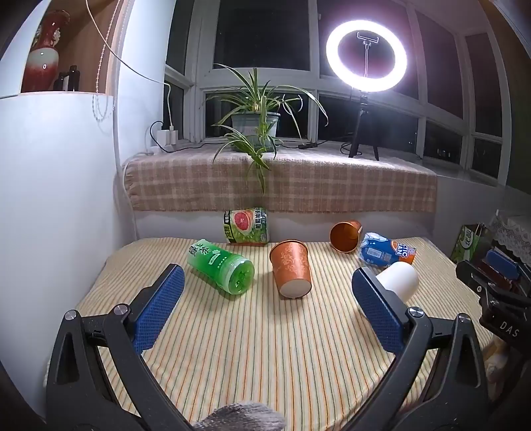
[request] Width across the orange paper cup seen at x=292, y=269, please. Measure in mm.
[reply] Probably around 60 millimeters.
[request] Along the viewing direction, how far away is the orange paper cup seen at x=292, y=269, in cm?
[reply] 30.3 centimeters or so.
